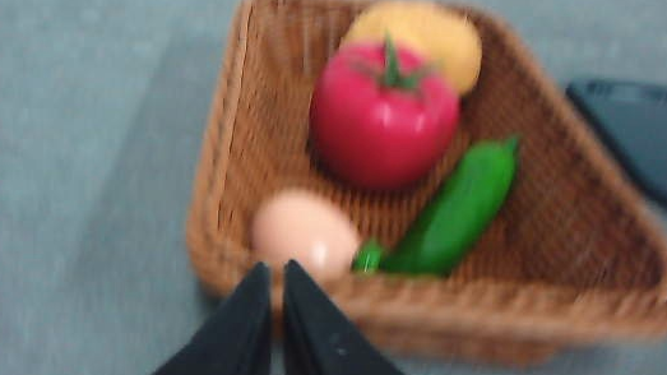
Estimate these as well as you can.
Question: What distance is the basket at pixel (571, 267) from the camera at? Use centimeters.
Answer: around 26.4 cm

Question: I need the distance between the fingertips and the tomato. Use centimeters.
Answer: around 17.2 cm

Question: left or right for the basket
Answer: right

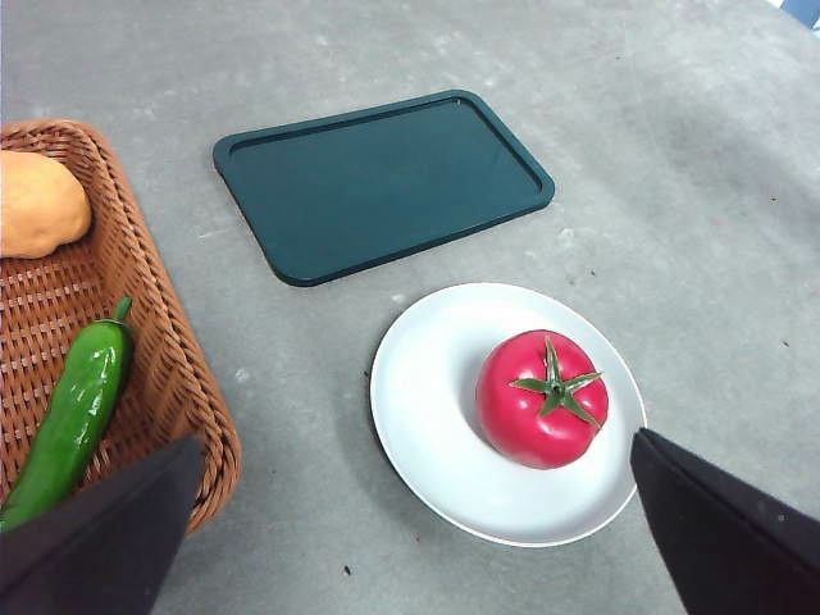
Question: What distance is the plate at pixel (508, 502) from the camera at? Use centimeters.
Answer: around 35.7 cm

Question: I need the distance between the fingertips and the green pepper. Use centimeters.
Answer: around 25.9 cm

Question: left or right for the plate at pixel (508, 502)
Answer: right

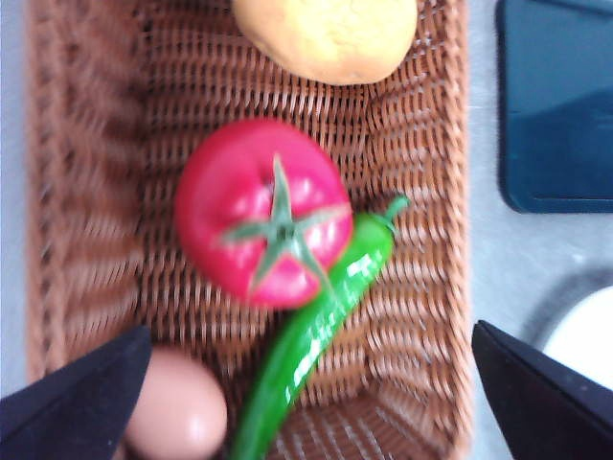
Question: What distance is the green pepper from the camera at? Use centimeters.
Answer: around 22.6 cm

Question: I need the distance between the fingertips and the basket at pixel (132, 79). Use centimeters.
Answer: around 17.1 cm

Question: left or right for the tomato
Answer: left

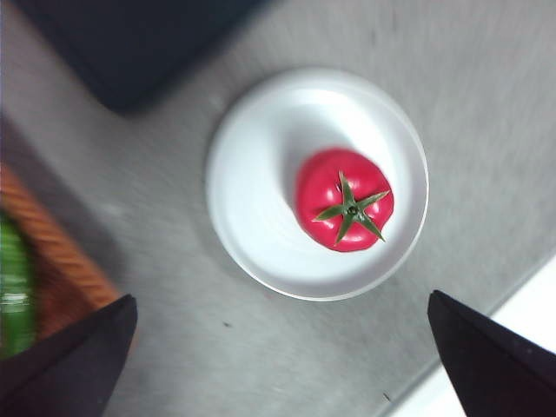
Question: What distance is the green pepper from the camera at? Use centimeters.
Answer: around 29.7 cm

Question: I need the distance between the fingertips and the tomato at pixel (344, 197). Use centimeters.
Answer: around 16.7 cm

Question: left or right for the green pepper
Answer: left

